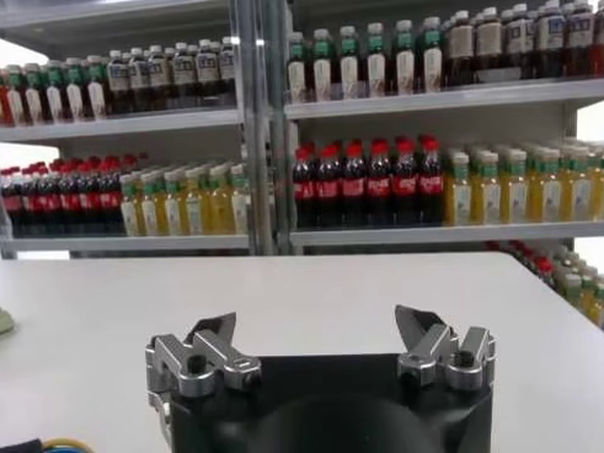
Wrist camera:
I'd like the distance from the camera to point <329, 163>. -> 45.1 in
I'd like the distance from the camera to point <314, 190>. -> 45.7 in
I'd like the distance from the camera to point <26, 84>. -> 50.8 in
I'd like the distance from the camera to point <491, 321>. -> 18.3 in
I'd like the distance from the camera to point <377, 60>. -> 42.7 in
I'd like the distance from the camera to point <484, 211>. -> 42.5 in
